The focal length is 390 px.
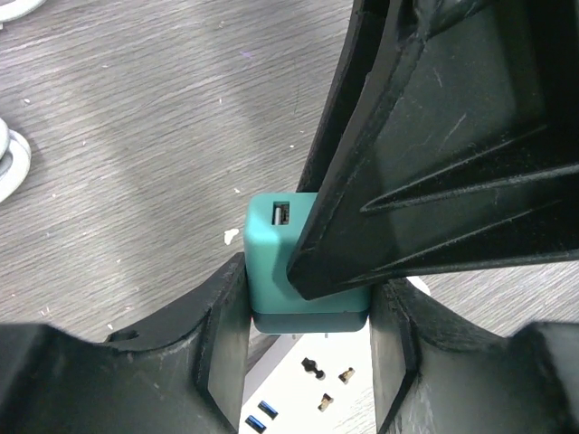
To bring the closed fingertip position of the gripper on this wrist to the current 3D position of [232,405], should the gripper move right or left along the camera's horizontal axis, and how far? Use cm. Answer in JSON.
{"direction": "left", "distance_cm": 2.3}

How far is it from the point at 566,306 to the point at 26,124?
382 mm

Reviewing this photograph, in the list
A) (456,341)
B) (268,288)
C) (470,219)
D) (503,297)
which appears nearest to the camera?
(456,341)

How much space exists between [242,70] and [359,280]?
0.178 m

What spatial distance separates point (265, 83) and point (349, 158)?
17.6 cm

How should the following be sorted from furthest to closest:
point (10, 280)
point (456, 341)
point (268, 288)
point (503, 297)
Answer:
point (503, 297)
point (10, 280)
point (268, 288)
point (456, 341)

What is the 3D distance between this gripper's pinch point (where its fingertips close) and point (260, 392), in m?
0.098

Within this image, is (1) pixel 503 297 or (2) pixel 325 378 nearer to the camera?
(2) pixel 325 378

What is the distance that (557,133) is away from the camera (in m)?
0.078

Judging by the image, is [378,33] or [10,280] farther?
[10,280]

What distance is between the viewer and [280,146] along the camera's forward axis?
24.6cm

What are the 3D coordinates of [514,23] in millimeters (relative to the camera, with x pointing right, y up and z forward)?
(41, 36, 69)

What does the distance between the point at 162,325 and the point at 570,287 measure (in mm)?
322

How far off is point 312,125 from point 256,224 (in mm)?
148

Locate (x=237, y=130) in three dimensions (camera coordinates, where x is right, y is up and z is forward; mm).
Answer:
(-31, 53, 241)

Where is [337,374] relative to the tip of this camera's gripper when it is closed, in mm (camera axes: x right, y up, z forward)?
(20, -70, 68)

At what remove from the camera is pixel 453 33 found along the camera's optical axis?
2.77 inches

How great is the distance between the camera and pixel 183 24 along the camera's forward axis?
23.7 cm

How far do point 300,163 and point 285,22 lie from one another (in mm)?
91

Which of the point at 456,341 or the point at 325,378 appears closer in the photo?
the point at 456,341

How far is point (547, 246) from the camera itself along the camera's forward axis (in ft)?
0.286

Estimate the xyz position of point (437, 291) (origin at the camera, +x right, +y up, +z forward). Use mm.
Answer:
(103, -52, 265)

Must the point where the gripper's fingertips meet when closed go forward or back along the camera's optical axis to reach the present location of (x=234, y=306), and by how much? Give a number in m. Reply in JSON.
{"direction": "back", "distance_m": 0.036}

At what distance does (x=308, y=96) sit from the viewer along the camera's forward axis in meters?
0.251

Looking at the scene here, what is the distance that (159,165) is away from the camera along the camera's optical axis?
23.1 cm

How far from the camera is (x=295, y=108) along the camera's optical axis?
24.9 cm

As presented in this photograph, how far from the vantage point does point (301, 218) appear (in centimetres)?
11.9
